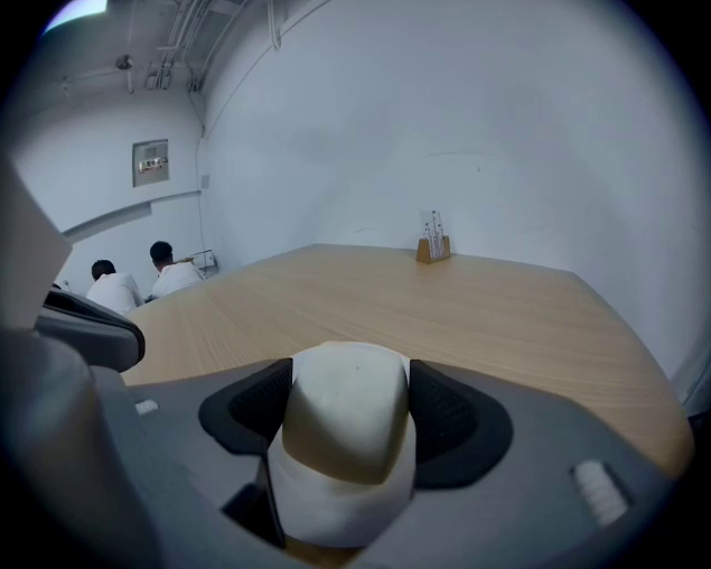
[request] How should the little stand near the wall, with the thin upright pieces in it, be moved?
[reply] Hold it by its base and keep it upright so the thin pieces don't fall out.
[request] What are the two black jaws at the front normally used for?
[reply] Gripping and holding objects
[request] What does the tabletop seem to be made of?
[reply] It seems to be made of wood or a wood-look board.
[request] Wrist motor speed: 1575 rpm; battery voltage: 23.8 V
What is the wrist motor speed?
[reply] 1575 rpm
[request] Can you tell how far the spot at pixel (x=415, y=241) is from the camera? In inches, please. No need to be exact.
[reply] 20 inches
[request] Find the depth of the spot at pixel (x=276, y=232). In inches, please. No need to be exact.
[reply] 36 inches
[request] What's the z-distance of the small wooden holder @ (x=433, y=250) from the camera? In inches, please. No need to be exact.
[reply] 16 inches
